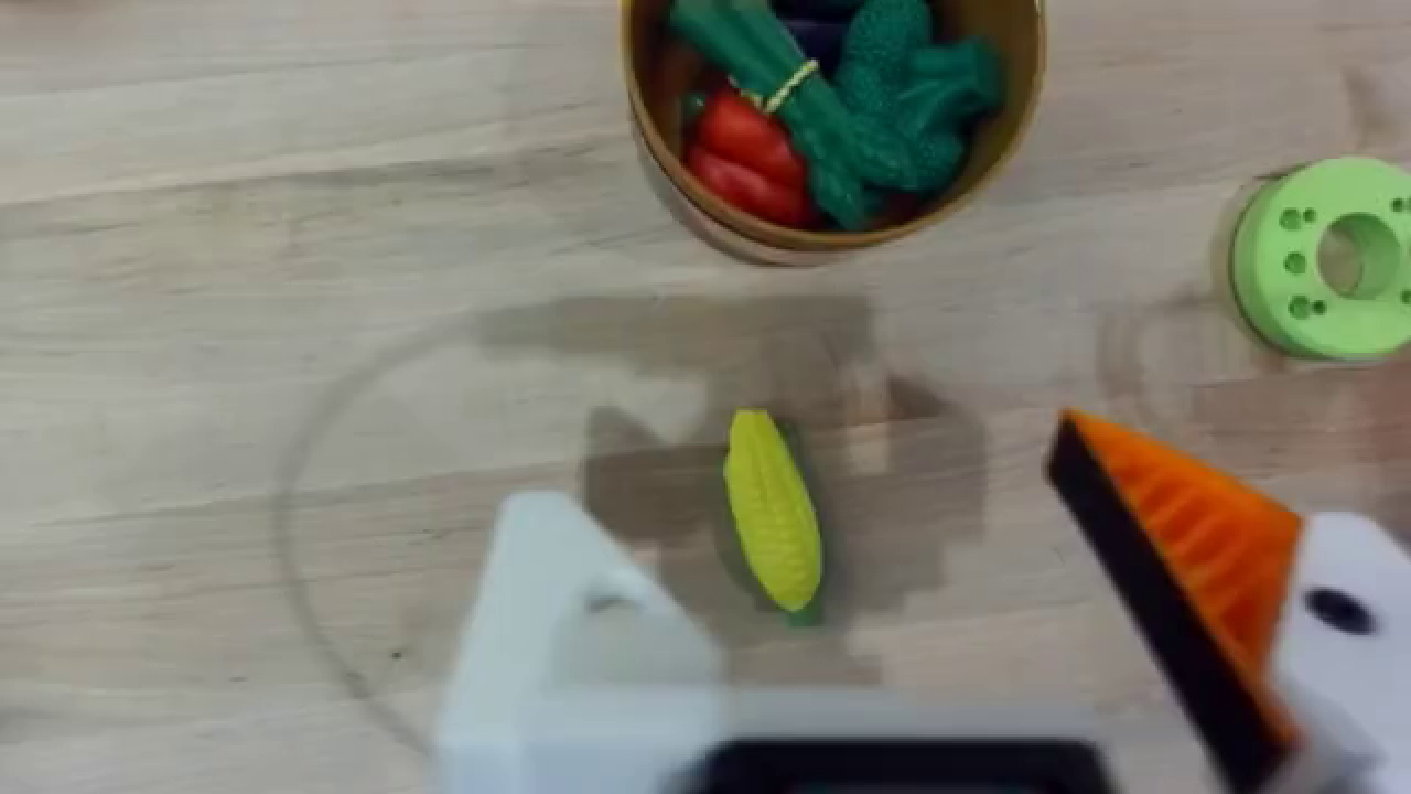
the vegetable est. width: 0.036m
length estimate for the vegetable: 0.093m
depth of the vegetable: 0.326m
